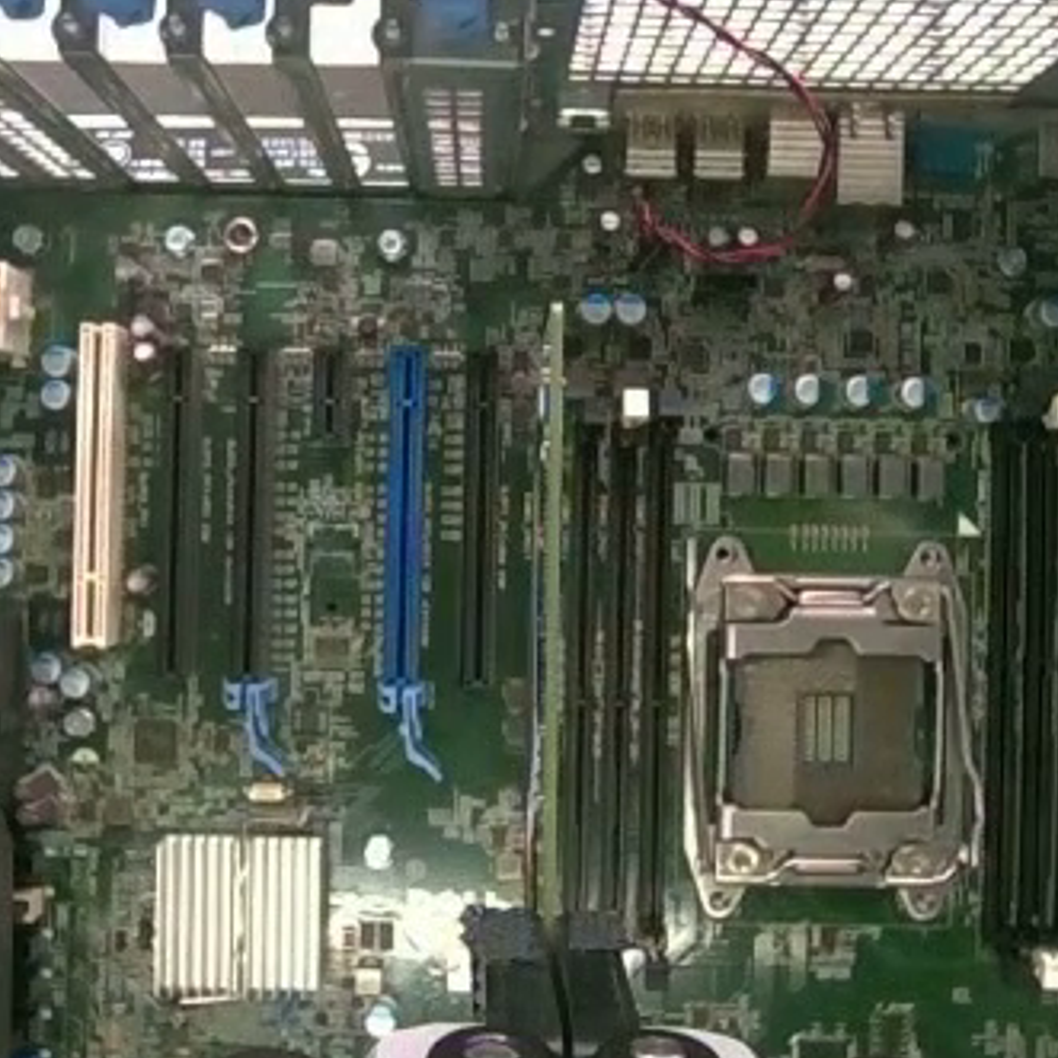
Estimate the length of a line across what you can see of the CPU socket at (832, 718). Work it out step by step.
Physical size ≈ 8.3 cm
Opposite edges: (832, 576), (832, 886)
Size in the image = 886 - 576 = 310 px
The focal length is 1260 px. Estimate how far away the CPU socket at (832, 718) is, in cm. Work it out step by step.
Distance from the camera = focal length × physical size / size in the image = 1260 × 8.3 / 310 = 33.7 cm
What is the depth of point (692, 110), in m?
0.32
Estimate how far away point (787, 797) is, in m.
0.34
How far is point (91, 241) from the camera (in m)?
0.34
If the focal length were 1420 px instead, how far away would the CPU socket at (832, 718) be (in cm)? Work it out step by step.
Distance from the camera = focal length × physical size / size in the image = 1420 × 8.3 / 310 = 38.0 cm
